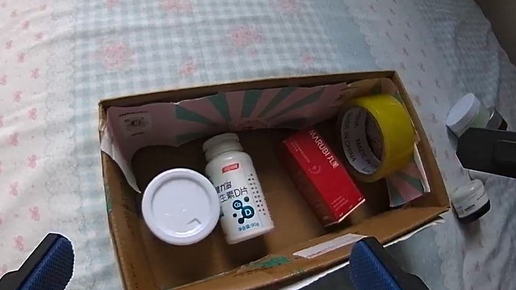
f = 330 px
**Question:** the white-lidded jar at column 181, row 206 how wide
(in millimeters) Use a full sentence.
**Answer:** A grasp on the white-lidded jar at column 181, row 206 requires a jaw opening of about 69 millimeters.

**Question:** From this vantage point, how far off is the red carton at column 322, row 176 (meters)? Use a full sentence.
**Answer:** The red carton at column 322, row 176 sits 0.330 meters from the camera.

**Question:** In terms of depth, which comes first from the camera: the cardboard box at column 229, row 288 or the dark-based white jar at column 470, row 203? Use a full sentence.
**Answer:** In the depth comparison of the cardboard box at column 229, row 288 and the dark-based white jar at column 470, row 203, the closer one is the cardboard box.

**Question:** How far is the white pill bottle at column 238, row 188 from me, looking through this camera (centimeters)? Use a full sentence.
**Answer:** The camera sees the white pill bottle at column 238, row 188 at a depth of 30.6 centimeters.

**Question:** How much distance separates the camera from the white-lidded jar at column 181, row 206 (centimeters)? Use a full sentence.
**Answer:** From the lens, the white-lidded jar at column 181, row 206 is about 28.6 centimeters away.

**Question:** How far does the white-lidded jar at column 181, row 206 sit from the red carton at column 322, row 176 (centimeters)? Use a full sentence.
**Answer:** Going straight from the red carton at column 322, row 176 to the white-lidded jar at column 181, row 206 covers 15.1 centimeters.

